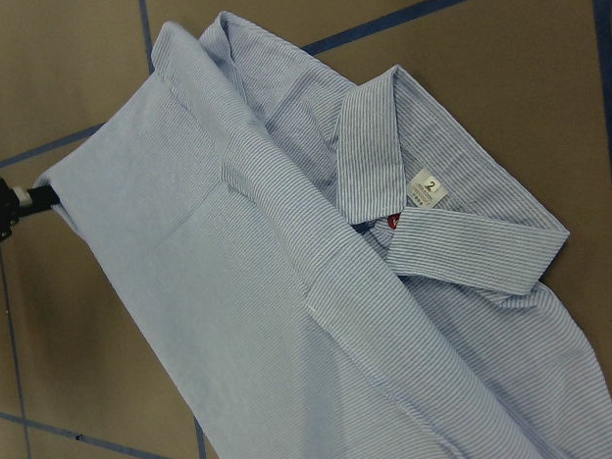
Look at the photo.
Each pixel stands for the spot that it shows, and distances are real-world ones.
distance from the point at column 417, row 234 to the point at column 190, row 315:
24.7 centimeters
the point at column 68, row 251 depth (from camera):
58.4 centimeters
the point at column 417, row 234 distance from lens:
32.2 centimeters
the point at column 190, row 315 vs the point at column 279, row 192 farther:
The point at column 190, row 315
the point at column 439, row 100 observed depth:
32.1 centimeters
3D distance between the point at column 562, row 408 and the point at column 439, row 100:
21.9 centimeters
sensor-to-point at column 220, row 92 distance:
39.2 centimeters
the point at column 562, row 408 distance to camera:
28.9 centimeters
